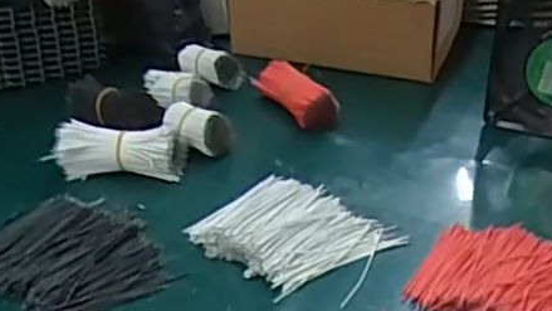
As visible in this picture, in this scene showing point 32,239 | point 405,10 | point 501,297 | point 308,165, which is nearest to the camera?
point 501,297

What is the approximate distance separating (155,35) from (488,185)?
34.8cm

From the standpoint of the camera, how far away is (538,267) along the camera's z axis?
1.447ft

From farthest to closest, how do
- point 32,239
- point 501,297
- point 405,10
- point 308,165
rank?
point 405,10
point 308,165
point 32,239
point 501,297

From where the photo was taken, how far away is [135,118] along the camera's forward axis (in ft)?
1.968

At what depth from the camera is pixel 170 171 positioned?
551 mm

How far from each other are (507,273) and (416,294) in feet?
0.183

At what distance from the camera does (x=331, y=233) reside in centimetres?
48.2

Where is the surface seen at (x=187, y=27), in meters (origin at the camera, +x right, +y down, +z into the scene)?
(-0.084, -0.123, 0.728)

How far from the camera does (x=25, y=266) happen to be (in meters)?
0.448

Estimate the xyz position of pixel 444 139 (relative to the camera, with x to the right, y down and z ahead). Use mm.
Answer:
(139, -14, 607)

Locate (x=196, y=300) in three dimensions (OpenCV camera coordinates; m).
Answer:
(-0.047, 0.086, 0.442)

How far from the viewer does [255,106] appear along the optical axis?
0.650 m

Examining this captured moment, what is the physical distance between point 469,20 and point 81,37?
0.404 metres

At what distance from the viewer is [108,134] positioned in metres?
0.560

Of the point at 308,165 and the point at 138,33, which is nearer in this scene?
the point at 308,165

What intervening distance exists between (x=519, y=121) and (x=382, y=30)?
0.167m

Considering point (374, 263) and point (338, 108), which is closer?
point (374, 263)

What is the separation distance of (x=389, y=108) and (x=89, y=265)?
0.300 metres

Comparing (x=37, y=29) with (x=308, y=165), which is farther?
(x=37, y=29)

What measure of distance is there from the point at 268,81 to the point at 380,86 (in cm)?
10.9

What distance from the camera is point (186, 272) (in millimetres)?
465

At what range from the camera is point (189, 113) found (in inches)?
22.87
